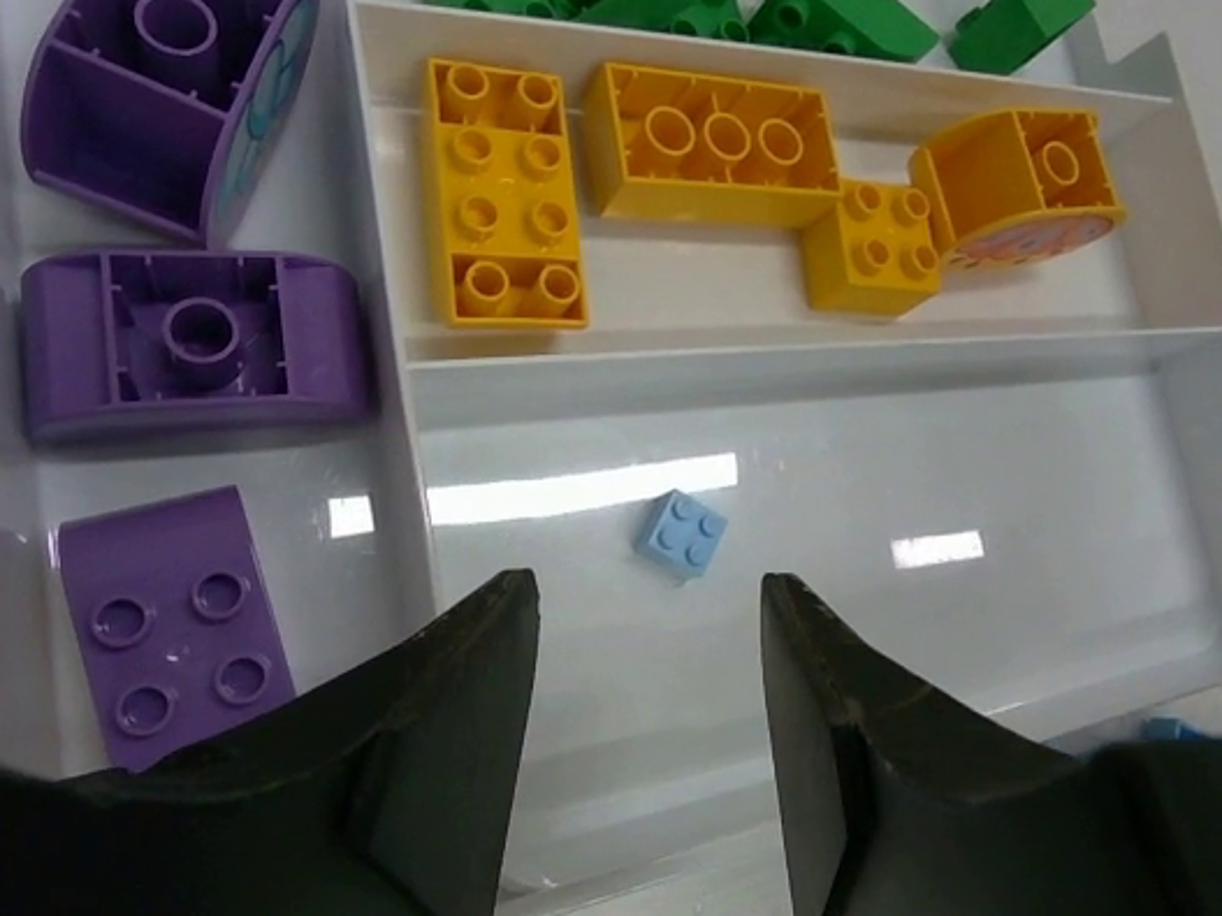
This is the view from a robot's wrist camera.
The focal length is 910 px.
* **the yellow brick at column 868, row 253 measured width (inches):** 1.4
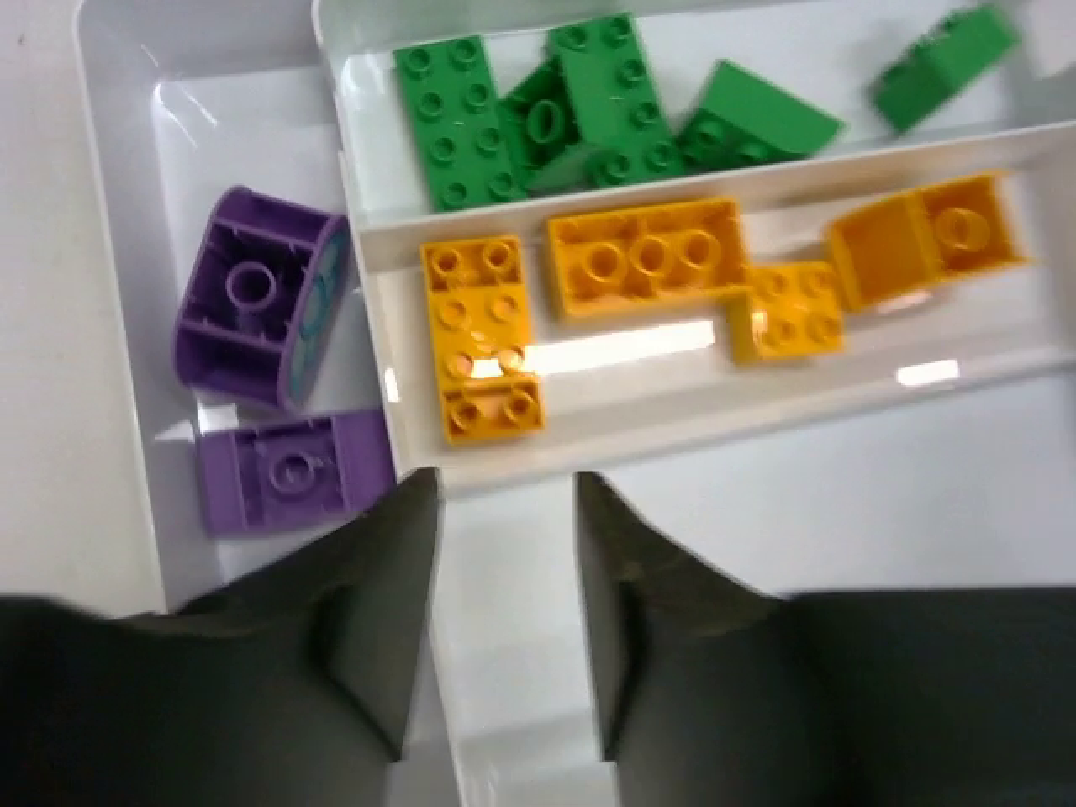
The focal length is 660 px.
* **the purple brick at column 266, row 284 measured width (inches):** 1.6
